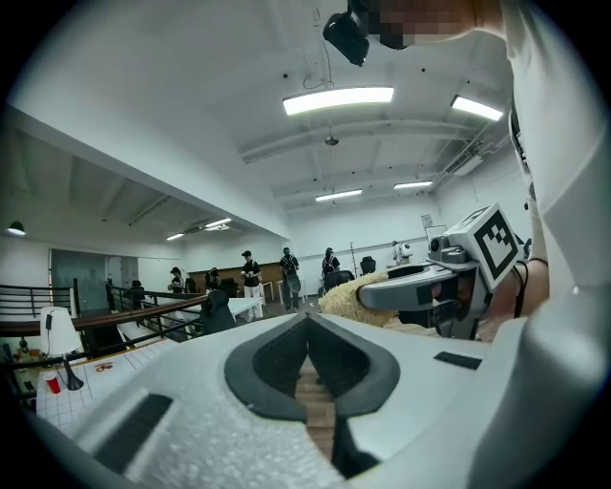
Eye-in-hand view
<question>Can you tell how far pixel (353, 227) is from the camera? Answer in feet. Just the number.</question>
<answer>16.1</answer>
<question>I want the one farther from the camera, pixel (396, 138) or pixel (221, 146).</question>
<answer>pixel (396, 138)</answer>
<question>Assess if pixel (335, 131) is at a larger distance from the camera than pixel (199, 144). Write 1 for yes and 0 for no.</question>
<answer>1</answer>
<question>the camera and pixel (370, 181) less than 5ft apart? Write 1 for yes and 0 for no.</question>
<answer>0</answer>
